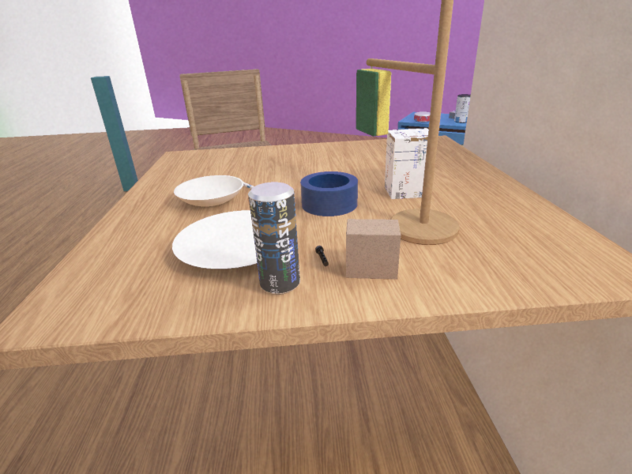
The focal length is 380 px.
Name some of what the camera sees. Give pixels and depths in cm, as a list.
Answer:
- can (275, 236): 44.4 cm
- box (405, 163): 71.0 cm
- sponge (373, 101): 62.7 cm

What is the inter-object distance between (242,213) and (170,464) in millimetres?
809

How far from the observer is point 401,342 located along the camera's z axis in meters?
1.419

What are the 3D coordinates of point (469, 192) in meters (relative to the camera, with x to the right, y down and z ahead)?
(0.304, -0.088, 0.759)

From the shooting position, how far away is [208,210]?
729mm

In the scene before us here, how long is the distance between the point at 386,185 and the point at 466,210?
16.6 cm

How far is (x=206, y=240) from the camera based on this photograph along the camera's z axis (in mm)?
613

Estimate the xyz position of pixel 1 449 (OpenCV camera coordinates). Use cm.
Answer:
(-90.2, 61.1, 110.4)

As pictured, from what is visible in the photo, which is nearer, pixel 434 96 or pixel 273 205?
pixel 273 205

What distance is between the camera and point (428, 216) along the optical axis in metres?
0.612

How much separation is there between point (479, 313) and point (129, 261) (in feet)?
1.599

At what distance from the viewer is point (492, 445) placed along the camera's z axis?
1059 mm

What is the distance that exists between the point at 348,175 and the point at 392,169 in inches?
3.23

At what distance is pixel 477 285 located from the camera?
48.9 cm

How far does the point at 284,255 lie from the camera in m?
0.459

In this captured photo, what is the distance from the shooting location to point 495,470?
100.1 cm

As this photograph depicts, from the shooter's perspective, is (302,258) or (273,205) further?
(302,258)

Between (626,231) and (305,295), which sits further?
(626,231)
